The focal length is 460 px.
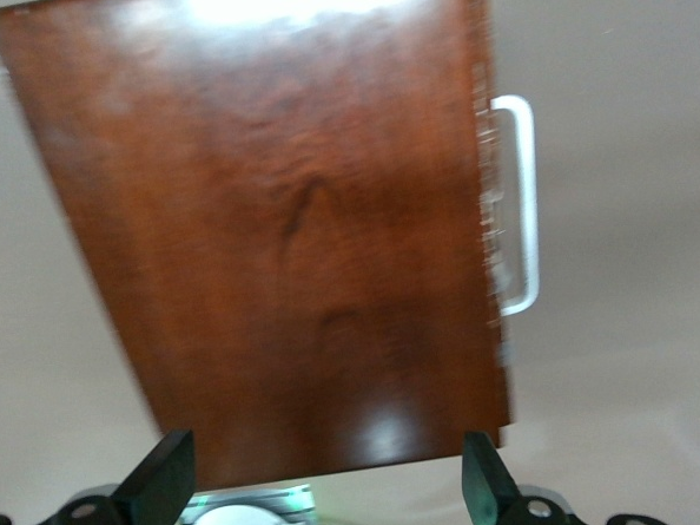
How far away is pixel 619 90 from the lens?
0.45 m

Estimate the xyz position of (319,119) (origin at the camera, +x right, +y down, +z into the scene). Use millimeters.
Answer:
(-17, -81, 261)

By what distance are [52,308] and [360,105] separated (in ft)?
1.56

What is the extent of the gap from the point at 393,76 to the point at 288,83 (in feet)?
0.19

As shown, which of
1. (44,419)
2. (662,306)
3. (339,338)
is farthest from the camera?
(44,419)

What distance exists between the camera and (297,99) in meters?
0.26

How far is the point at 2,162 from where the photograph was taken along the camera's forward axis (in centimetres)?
48.0

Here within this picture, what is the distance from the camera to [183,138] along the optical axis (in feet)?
0.87

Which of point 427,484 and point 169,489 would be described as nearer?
point 169,489

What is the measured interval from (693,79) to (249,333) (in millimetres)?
486

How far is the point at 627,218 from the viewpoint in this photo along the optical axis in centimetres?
49.6

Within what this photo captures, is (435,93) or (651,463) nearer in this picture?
(435,93)

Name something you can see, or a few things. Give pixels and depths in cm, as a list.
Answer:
- handle [528,205]: 49.1 cm
- box [284,240]: 28.6 cm

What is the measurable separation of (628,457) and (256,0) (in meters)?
0.70

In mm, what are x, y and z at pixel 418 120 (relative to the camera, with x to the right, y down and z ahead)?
(39, -81, 261)

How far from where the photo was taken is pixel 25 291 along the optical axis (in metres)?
0.53

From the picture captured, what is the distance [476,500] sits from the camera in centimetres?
12.8

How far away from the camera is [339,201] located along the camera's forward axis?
0.911ft
